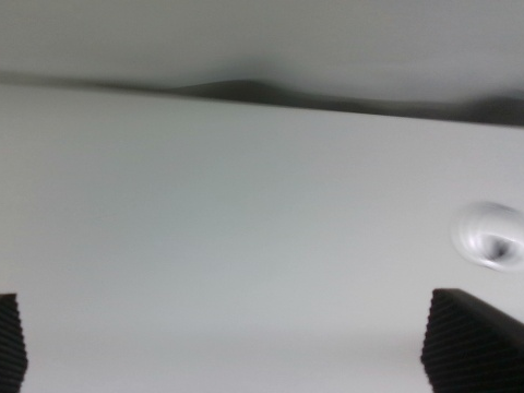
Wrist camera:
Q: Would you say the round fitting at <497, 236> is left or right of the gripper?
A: Right.
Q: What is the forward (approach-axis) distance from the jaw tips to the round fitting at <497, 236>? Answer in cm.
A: 26.8 centimetres.
